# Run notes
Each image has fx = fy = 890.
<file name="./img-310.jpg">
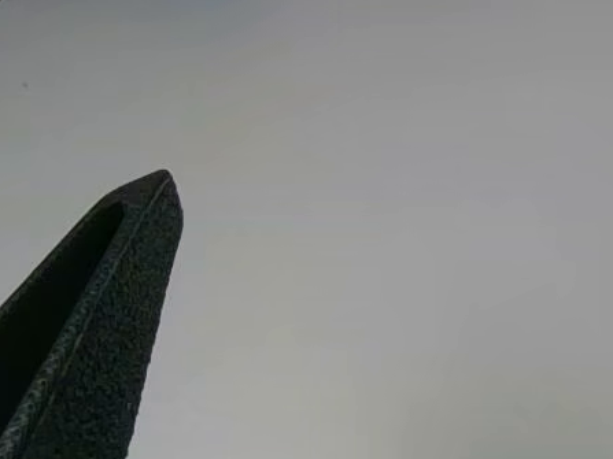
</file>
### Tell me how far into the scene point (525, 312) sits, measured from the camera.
about 27.9 cm

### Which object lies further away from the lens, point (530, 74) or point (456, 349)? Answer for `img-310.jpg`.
point (530, 74)

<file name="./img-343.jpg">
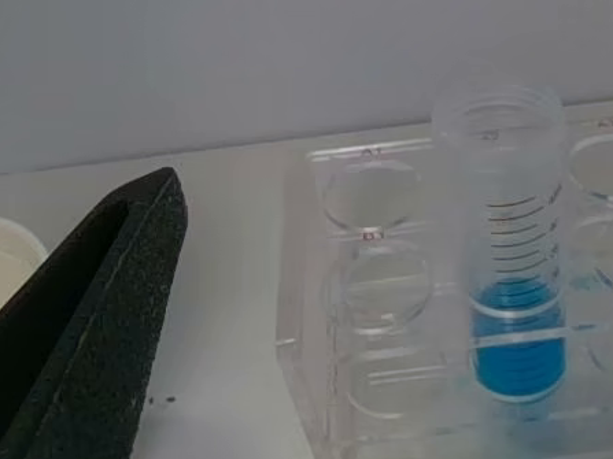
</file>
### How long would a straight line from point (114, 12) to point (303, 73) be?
about 8.0 cm

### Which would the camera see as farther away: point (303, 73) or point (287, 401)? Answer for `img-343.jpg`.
point (303, 73)

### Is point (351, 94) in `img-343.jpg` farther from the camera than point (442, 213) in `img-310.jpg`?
yep

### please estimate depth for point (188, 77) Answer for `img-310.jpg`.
about 44.5 cm

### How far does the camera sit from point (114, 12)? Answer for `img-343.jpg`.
about 37.6 cm

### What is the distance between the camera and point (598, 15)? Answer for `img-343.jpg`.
about 35.3 cm

